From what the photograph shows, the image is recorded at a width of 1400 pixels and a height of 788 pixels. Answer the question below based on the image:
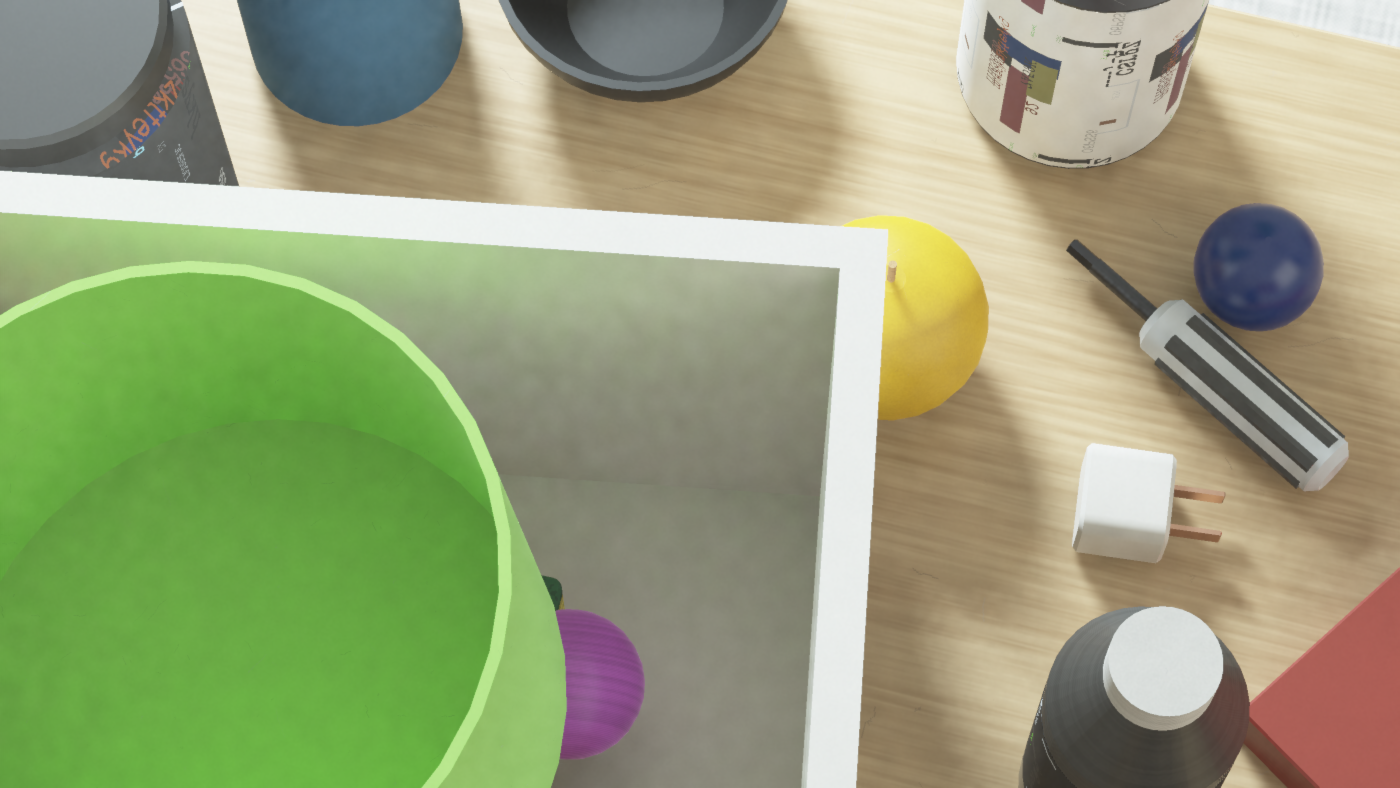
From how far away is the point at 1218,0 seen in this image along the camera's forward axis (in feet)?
5.725

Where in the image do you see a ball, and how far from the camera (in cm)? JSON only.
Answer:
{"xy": [1258, 267], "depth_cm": 97.5}

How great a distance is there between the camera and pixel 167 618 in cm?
84.6

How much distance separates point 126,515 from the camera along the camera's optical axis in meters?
0.858

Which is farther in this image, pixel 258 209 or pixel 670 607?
pixel 670 607

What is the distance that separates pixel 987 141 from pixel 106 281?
35.0 cm

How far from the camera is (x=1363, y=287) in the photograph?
1.014 metres

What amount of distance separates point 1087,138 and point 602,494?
0.189 m

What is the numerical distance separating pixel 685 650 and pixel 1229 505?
0.570ft

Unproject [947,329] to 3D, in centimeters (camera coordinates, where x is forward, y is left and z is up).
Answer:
(95.4, -7.4, 1.9)

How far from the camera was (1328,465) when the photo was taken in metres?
0.971

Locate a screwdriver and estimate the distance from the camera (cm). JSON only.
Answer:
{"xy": [1231, 384], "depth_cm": 98.0}

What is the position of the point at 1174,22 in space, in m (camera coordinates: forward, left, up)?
(0.951, -0.140, 0.110)

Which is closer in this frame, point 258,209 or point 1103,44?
point 258,209

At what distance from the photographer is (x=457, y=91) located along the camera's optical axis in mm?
1042

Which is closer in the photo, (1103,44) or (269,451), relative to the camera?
(269,451)

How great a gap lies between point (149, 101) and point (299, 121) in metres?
0.148

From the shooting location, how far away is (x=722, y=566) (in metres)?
0.976

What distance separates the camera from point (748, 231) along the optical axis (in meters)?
0.834
